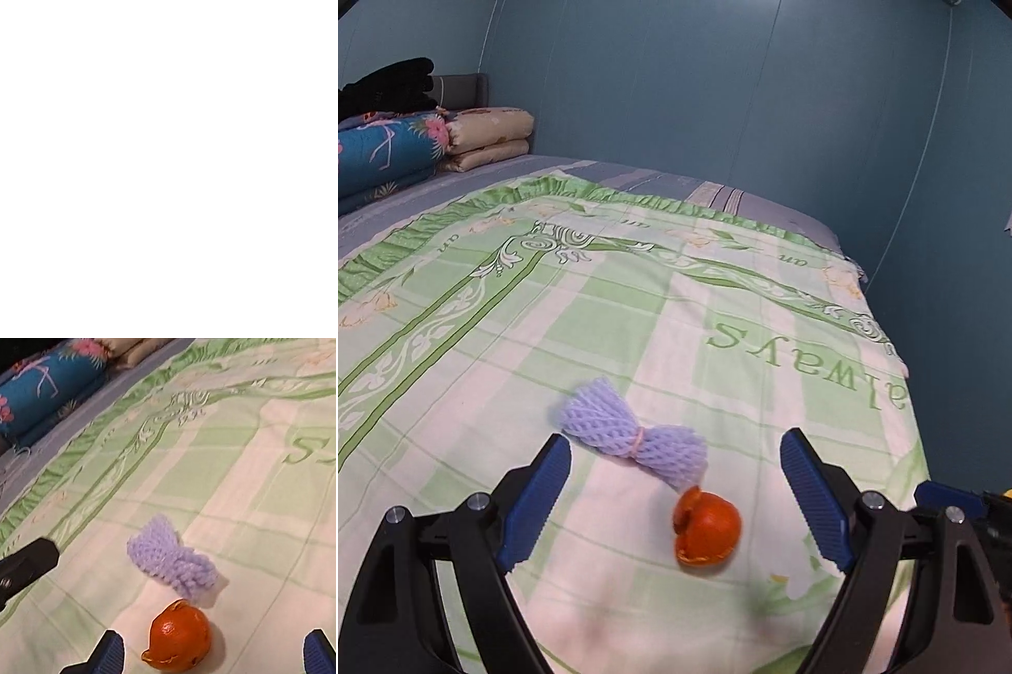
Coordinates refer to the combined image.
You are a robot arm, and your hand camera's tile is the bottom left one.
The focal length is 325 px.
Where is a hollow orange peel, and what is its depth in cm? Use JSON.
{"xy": [180, 639], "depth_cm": 23.7}
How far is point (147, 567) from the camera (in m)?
0.34
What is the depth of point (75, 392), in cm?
132.7
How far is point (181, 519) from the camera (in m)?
0.40
